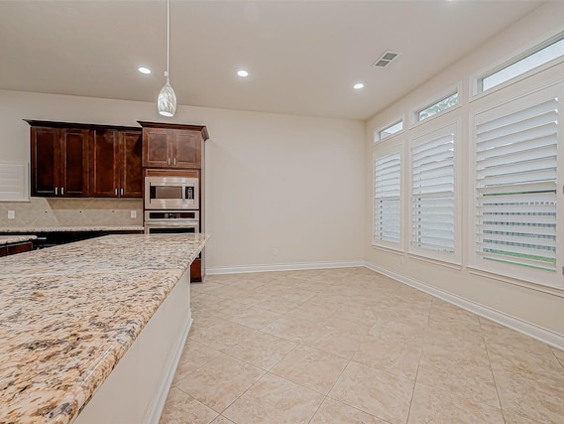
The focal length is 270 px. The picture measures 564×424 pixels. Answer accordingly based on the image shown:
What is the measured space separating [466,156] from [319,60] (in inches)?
81.0

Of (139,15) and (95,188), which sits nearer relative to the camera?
(139,15)

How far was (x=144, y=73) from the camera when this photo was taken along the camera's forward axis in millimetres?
3588

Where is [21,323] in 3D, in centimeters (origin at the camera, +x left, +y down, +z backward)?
(58, 25, -61)

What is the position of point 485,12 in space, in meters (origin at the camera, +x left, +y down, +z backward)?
(-1.87, -1.83, -2.47)

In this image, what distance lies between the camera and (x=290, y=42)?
2.91 m

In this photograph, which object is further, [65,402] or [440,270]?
[440,270]

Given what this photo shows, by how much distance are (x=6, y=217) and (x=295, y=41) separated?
481 centimetres

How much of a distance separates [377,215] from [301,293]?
2.23m

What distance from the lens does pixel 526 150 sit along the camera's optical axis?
246 centimetres

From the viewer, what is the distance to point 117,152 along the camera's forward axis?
411cm

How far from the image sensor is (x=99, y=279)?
98 centimetres

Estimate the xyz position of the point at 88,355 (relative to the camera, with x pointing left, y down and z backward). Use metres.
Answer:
(0.34, 0.25, -0.48)

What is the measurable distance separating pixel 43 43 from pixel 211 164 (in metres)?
2.44

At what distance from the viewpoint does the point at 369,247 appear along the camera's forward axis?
17.2ft

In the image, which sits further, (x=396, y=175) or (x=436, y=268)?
(x=396, y=175)

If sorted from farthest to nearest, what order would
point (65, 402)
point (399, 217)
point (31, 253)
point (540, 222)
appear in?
point (399, 217) > point (540, 222) > point (31, 253) > point (65, 402)

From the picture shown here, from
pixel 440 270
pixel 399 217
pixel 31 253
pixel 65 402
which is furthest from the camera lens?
pixel 399 217

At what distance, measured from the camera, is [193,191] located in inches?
162

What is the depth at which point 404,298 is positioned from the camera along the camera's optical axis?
11.4 feet

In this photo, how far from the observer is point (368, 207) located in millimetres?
5302

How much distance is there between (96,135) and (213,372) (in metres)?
3.83

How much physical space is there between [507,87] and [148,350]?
12.3ft
